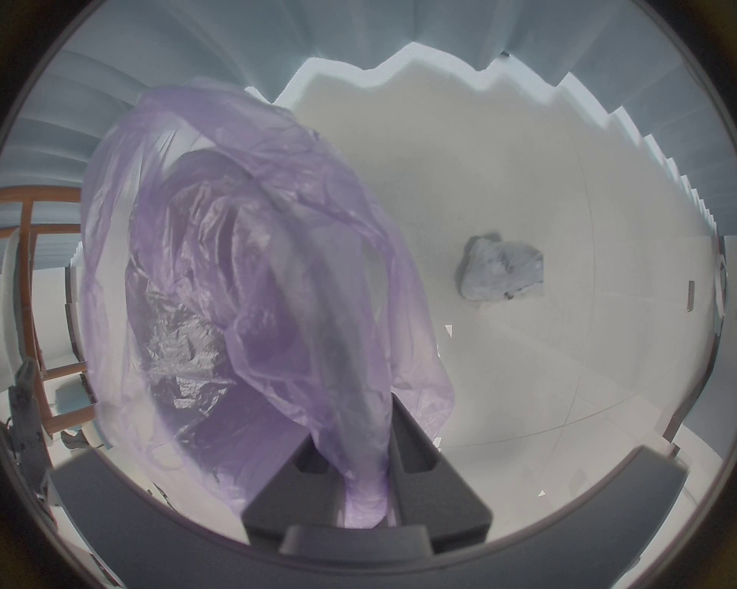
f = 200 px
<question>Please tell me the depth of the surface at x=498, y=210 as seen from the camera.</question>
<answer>25.5 cm.</answer>
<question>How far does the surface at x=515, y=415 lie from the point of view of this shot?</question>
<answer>28.6 cm.</answer>
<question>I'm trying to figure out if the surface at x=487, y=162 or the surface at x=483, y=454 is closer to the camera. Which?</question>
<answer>The surface at x=487, y=162.</answer>
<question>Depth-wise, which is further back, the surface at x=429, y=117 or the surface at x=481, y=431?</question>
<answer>The surface at x=481, y=431.</answer>
